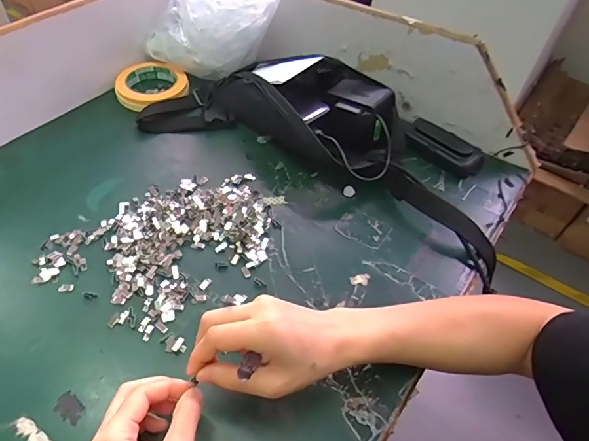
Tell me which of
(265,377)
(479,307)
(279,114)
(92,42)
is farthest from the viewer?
(92,42)

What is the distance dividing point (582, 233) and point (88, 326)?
5.105 ft

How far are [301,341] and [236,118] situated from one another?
0.38m

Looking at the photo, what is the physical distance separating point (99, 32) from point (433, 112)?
18.87 inches

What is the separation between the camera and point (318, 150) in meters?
0.52

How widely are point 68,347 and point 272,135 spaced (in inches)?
14.05

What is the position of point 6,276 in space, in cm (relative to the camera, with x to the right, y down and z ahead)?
(-29.6, 5.8, 43.0)

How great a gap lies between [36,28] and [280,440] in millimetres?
551

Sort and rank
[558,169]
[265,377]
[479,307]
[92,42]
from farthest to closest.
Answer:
1. [558,169]
2. [92,42]
3. [479,307]
4. [265,377]

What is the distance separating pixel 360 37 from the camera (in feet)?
2.02

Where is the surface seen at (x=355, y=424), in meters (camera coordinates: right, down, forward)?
(0.050, 0.169, 0.366)

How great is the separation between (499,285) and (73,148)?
137.8 cm

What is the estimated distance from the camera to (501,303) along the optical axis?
417 mm

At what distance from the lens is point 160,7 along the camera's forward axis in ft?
2.19

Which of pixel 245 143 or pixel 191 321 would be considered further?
pixel 245 143

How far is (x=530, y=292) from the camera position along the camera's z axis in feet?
4.91

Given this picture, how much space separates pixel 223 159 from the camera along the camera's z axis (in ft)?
1.90

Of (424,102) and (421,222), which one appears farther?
(424,102)

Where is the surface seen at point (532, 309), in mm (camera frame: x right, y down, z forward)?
(215, 81, 414)

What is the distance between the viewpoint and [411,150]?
0.60 m

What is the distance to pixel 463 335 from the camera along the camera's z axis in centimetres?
37.9

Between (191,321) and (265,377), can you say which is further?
(191,321)

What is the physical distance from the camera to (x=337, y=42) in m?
0.64
